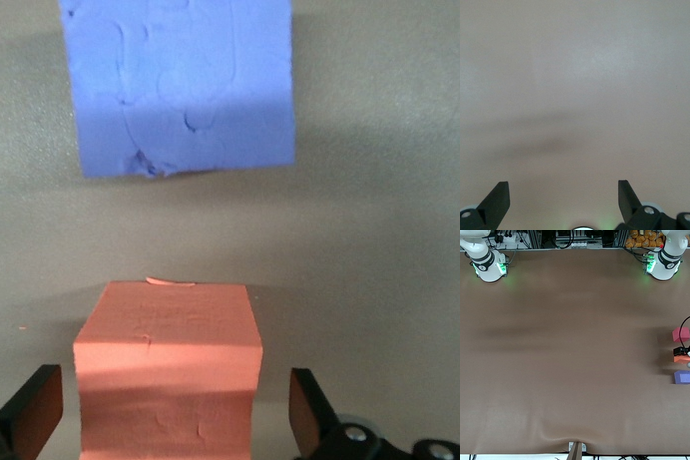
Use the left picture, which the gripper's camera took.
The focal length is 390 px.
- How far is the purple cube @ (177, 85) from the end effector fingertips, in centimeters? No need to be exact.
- roughly 12 cm
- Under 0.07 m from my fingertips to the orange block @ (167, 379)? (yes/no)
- yes
